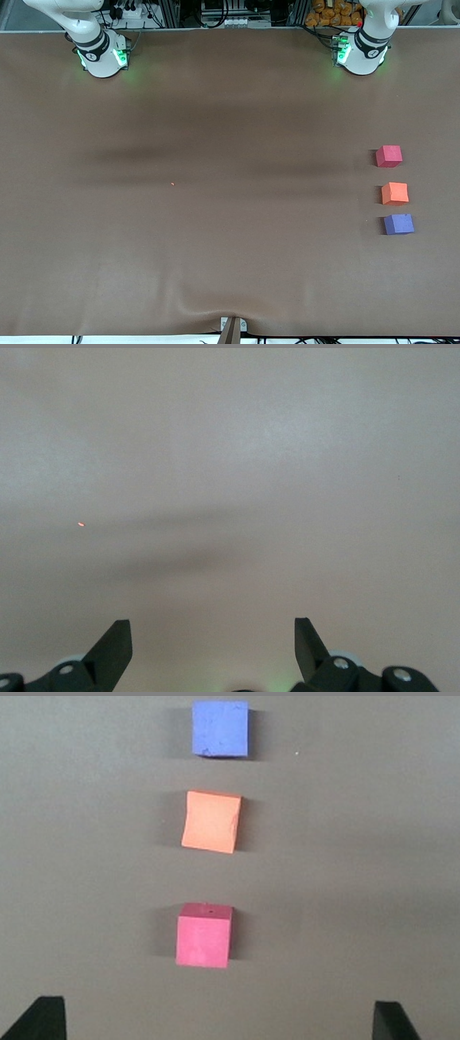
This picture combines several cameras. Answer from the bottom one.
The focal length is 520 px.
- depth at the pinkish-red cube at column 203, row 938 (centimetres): 60
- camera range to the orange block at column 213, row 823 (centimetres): 60
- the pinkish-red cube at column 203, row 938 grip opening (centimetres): 6
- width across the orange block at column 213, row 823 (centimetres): 6
